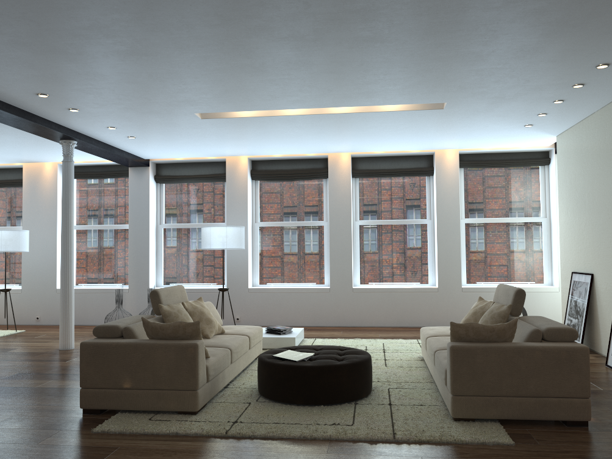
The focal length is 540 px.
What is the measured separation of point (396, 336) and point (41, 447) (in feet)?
18.3

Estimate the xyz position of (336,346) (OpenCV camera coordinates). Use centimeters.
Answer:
(30, 116, 539)

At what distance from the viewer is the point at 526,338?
421 centimetres

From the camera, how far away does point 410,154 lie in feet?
31.3

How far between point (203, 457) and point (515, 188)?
771cm

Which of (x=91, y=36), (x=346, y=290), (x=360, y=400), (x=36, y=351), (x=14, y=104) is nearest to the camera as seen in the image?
(x=91, y=36)

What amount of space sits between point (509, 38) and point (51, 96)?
4.61m

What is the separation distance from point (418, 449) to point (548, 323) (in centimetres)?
166

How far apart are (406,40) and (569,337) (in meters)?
2.66

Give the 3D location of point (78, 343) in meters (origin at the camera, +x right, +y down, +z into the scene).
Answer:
(-3.32, 1.67, 7.90)

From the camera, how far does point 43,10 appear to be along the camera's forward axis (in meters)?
3.77

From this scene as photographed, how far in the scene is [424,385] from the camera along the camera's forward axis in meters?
5.15

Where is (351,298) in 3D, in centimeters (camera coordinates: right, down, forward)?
(78, 119, 936)

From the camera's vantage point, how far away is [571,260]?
7.58 metres

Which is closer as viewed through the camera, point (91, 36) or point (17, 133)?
point (91, 36)

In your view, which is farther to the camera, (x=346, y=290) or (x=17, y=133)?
(x=346, y=290)

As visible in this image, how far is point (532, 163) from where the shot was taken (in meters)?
9.31

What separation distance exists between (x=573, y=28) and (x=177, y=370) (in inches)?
160

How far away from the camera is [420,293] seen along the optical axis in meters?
9.22

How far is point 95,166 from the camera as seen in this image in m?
10.3

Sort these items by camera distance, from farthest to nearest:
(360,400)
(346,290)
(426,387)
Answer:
1. (346,290)
2. (426,387)
3. (360,400)

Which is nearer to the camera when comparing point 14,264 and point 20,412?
point 20,412

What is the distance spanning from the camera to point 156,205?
401 inches
